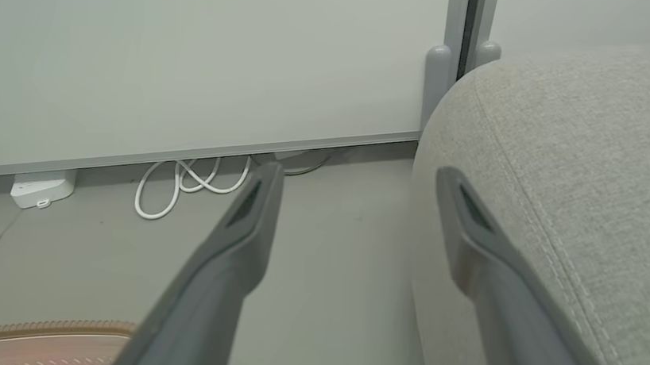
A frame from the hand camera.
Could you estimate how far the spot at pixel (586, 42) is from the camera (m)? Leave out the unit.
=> 0.557
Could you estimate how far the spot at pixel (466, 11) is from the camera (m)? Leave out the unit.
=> 0.534
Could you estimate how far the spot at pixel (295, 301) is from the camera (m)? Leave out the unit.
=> 0.546
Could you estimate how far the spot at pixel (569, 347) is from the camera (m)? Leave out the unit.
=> 0.058
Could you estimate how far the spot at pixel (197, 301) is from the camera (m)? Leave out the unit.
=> 0.071
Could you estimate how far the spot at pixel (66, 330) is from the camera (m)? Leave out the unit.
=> 0.374
